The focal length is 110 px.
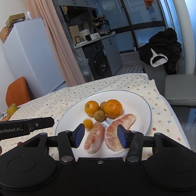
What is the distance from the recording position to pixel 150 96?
11.19 inches

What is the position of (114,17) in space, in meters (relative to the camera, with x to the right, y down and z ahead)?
(0.379, -1.950, 2.208)

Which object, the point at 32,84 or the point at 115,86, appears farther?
the point at 32,84

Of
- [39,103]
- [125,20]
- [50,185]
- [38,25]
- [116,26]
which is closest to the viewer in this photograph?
[50,185]

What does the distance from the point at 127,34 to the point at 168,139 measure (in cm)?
280.9

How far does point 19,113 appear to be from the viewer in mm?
515

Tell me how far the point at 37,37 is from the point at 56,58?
0.348 metres

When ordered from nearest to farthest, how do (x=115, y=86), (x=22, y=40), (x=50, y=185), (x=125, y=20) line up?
(x=50, y=185) < (x=115, y=86) < (x=22, y=40) < (x=125, y=20)

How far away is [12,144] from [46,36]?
46.12 inches

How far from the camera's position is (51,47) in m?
1.114

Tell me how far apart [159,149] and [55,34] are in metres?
1.380

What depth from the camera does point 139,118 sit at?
0.214 meters

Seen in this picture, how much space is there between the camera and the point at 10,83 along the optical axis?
1157 millimetres

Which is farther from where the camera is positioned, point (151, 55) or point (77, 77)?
point (77, 77)

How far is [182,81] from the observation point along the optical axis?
0.781 m

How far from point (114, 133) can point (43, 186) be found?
17.6cm

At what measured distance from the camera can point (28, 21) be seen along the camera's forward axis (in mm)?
807

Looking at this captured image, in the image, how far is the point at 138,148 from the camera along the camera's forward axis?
0.067m

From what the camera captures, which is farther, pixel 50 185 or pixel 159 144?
pixel 159 144

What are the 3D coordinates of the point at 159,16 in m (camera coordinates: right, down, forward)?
(1.302, -1.774, 1.671)

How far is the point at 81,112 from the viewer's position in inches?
11.68

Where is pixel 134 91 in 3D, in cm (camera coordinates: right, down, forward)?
(10.5, -2.0, 31.0)

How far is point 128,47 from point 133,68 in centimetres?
55.4
